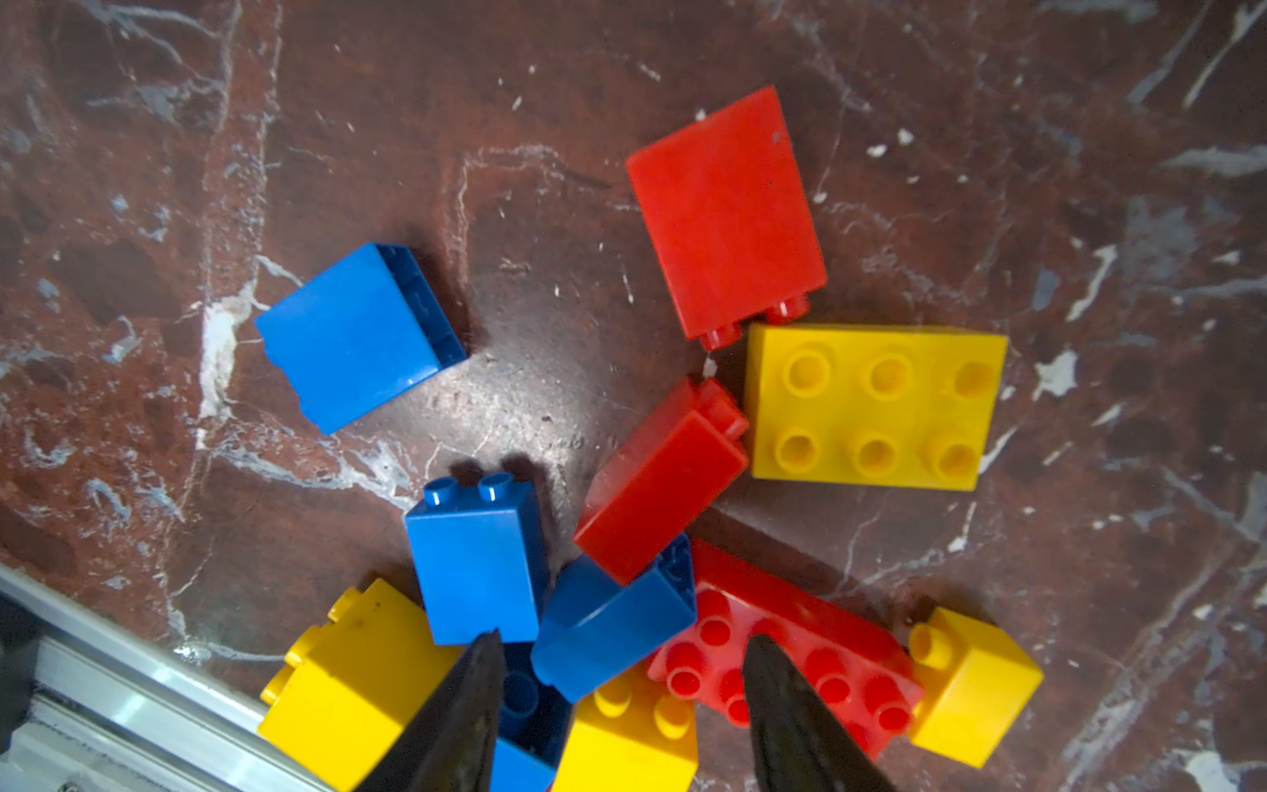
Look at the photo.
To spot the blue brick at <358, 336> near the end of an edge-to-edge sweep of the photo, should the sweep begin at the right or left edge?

right

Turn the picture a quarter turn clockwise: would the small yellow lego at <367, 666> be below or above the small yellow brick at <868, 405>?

above

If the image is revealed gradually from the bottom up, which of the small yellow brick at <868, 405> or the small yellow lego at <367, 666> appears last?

the small yellow brick

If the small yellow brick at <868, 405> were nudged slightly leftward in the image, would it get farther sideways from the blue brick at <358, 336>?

no

